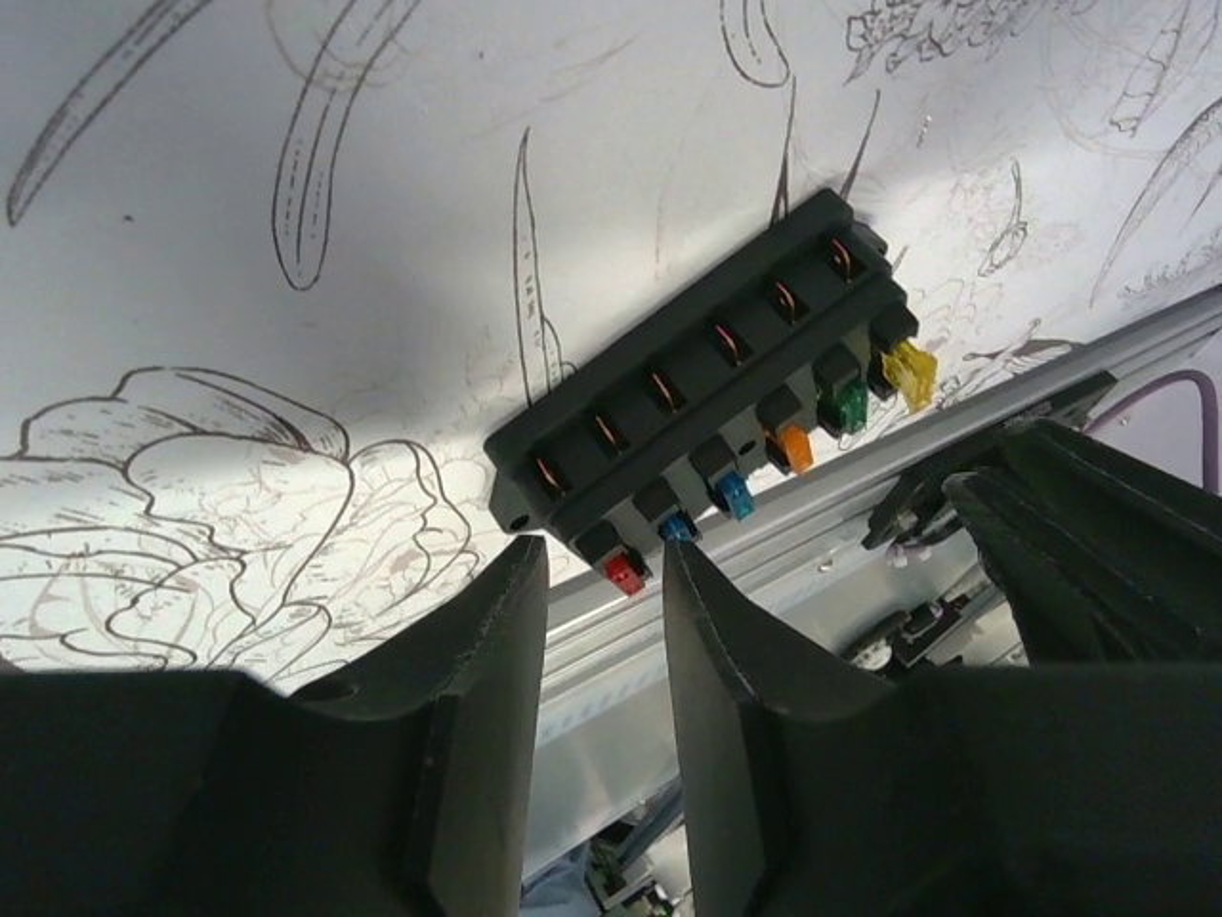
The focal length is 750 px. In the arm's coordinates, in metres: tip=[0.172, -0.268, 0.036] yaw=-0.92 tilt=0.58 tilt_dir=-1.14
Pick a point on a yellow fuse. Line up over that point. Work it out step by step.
Yellow fuse: pixel (909, 367)
Where the gripper would land: (544, 498)
Offset right in the image ≈ 0.082 m
Offset up in the image ≈ 0.008 m
Image right, in the arm's axes = (cos(yaw), sin(yaw)) = (cos(-0.92), sin(-0.92)) = (0.606, -0.796)
Image up, in the arm's axes = (-sin(yaw), cos(yaw)) = (0.796, 0.606)
Move = offset right * image right + offset up * image up = 0.082 * (0.606, -0.796) + 0.008 * (0.796, 0.606) = (0.056, -0.060) m
Goal = tip + move = (0.172, -0.268) + (0.056, -0.060) = (0.228, -0.328) m
Length of the move = sqrt(0.056^2 + (-0.060)^2) = 0.082 m
Lined up before the move (within 0.02 m)? 0.082 >= 0.02, so no
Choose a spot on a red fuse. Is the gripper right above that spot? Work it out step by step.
Red fuse: pixel (617, 568)
Where the gripper would land: (544, 498)
Offset right in the image ≈ 0.008 m
Offset up in the image ≈ -0.016 m
Image right, in the arm's axes = (cos(yaw), sin(yaw)) = (cos(-0.92), sin(-0.92)) = (0.606, -0.796)
Image up, in the arm's axes = (-sin(yaw), cos(yaw)) = (0.796, 0.606)
Move = offset right * image right + offset up * image up = 0.008 * (0.606, -0.796) + (-0.016) * (0.796, 0.606) = (-0.008, -0.016) m
Goal = tip + move = (0.172, -0.268) + (-0.008, -0.016) = (0.164, -0.284) m
Length of the move = sqrt((-0.008)^2 + (-0.016)^2) = 0.018 m
Lined up (within 0.02 m)? 0.018 < 0.02, so yes
